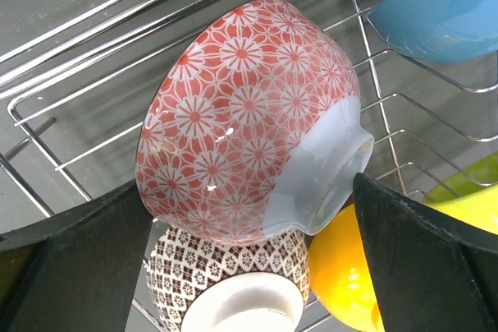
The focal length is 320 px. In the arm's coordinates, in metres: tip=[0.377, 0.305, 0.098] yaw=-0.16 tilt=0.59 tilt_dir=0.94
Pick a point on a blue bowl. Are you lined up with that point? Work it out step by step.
Blue bowl: at (458, 13)
Spot straight below the gripper: (254, 181)
Offset right in the image: about 0.084 m
Offset up in the image: about 0.074 m
Image right, in the arm's axes = (cos(yaw), sin(yaw)) = (cos(-0.16), sin(-0.16)) = (0.987, -0.159)
Image up, in the arm's axes = (-sin(yaw), cos(yaw)) = (0.159, 0.987)
Move = offset right * image right + offset up * image up = 0.084 * (0.987, -0.159) + 0.074 * (0.159, 0.987) = (0.095, 0.060) m
New position = tip + move = (0.377, 0.305) + (0.095, 0.060) = (0.472, 0.365) m
Distance to move = sqrt(0.095^2 + 0.060^2) = 0.112 m
Lined up (within 0.02 m)? 0.112 >= 0.02, so no
